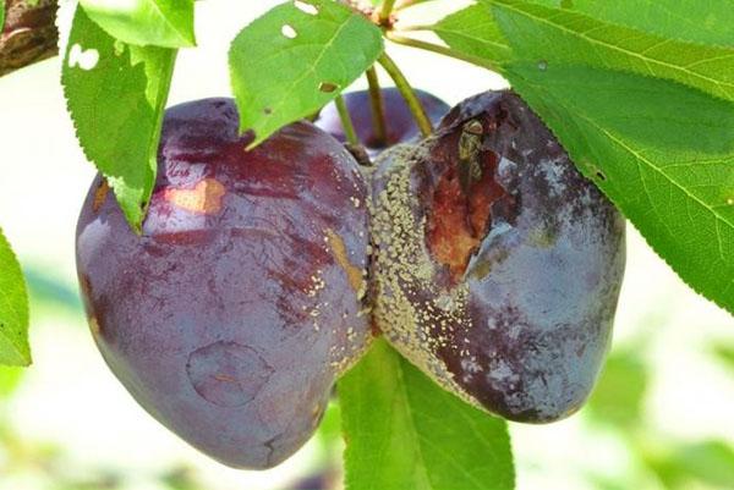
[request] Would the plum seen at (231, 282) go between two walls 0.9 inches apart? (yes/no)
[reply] no
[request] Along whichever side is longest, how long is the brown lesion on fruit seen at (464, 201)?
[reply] 0.9 inches
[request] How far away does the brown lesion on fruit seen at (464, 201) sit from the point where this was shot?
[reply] 11.9 inches
